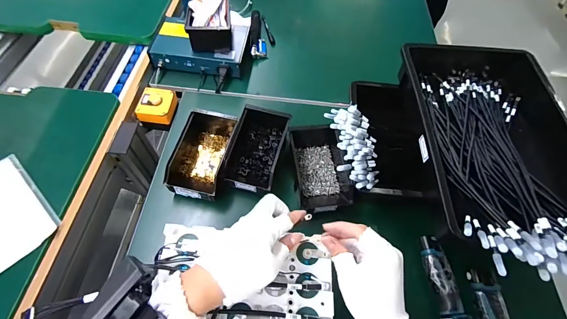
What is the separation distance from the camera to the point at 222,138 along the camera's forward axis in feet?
2.195

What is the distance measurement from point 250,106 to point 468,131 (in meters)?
0.442

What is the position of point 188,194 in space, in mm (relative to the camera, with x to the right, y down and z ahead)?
(-181, 67, 575)

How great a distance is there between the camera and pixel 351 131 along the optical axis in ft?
1.809

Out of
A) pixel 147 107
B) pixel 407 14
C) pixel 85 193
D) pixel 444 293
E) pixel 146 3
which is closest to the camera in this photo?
pixel 444 293

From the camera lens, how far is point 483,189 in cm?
51.6

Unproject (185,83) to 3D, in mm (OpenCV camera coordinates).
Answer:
(-252, -196, 771)

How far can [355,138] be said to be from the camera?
0.554 meters

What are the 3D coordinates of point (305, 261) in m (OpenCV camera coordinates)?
(0.031, 0.142, 0.419)

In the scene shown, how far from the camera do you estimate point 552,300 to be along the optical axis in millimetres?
544

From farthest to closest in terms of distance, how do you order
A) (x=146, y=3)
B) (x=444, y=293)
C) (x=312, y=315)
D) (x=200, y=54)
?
1. (x=146, y=3)
2. (x=200, y=54)
3. (x=444, y=293)
4. (x=312, y=315)

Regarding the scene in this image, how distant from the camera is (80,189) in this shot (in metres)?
0.558

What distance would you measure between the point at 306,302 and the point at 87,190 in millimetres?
454

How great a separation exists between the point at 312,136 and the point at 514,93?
0.452 metres

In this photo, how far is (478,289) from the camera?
515 mm

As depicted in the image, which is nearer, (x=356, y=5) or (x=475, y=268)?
(x=475, y=268)

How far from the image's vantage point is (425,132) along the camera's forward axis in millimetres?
523

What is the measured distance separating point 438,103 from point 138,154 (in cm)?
65.5

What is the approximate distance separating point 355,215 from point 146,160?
47.2 cm

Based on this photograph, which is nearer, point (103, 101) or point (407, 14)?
point (103, 101)

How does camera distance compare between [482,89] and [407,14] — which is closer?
[482,89]

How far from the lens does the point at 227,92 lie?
2.471ft

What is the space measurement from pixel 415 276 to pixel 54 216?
65.0 cm
